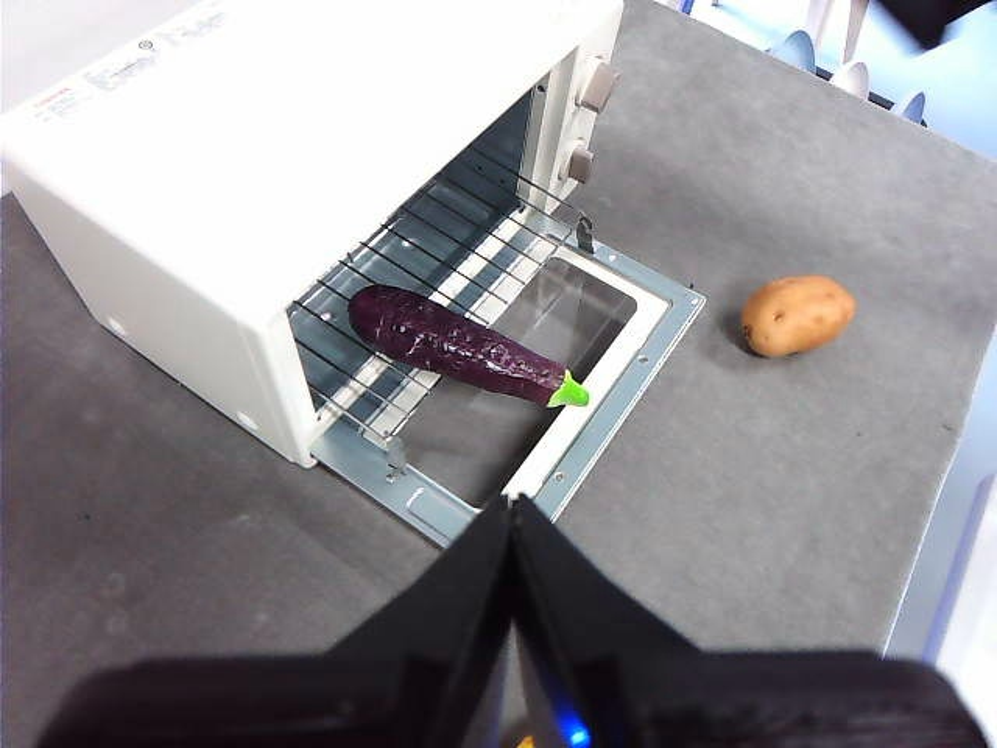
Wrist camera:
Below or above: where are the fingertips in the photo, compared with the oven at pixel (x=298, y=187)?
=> below
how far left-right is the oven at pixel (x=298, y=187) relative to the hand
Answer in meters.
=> left by 0.113 meters
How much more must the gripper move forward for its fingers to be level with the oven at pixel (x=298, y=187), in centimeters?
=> 27.9 centimeters
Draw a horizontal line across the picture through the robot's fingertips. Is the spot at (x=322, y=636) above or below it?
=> below
